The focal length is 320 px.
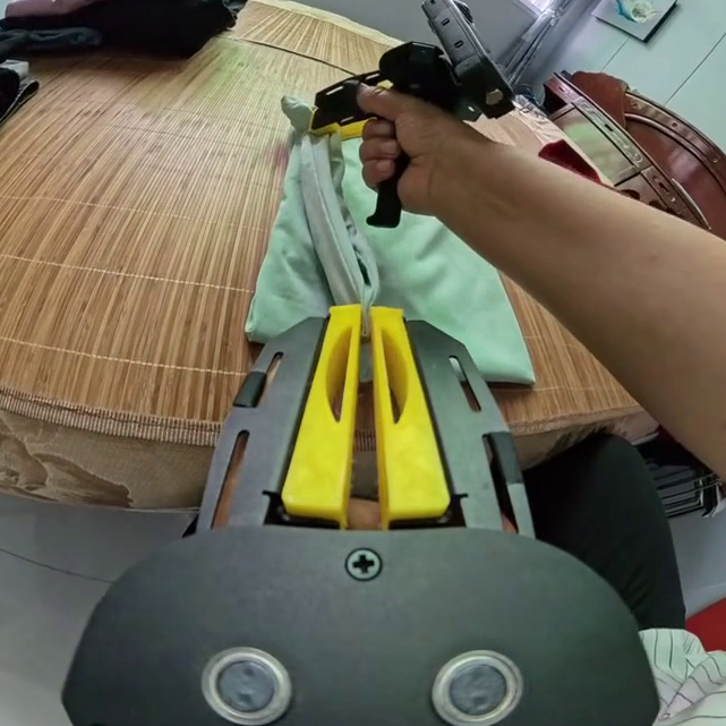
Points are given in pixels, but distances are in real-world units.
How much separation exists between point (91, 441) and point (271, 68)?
751mm

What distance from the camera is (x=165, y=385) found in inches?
8.45

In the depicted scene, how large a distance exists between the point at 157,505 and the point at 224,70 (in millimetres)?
722

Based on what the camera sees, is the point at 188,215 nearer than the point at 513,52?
Yes

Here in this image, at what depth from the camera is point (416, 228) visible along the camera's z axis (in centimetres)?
39.2

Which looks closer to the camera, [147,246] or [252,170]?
[147,246]

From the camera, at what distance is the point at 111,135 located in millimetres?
267

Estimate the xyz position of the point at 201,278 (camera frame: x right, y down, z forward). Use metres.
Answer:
(-0.147, -0.073, 0.259)

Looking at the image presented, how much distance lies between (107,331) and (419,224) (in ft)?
1.245

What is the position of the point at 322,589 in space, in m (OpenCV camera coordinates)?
(-0.007, 0.039, 0.048)

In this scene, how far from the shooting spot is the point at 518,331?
15.96 inches

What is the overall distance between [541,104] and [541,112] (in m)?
0.402

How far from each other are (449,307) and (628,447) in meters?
0.408

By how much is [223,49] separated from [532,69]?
282.1 centimetres

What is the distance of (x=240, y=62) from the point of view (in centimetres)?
45.1

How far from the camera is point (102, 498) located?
23.2 centimetres

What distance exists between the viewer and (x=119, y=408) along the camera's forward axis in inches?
7.60

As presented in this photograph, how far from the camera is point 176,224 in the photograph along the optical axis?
10.57 inches

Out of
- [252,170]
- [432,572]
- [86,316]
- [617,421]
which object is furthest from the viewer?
[617,421]

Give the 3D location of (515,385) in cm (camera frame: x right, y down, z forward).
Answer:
(19.0, 3.2, 37.5)

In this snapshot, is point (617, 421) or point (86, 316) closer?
point (86, 316)

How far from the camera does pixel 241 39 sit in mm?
505

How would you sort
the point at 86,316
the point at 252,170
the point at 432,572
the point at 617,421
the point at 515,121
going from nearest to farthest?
the point at 432,572, the point at 86,316, the point at 252,170, the point at 617,421, the point at 515,121
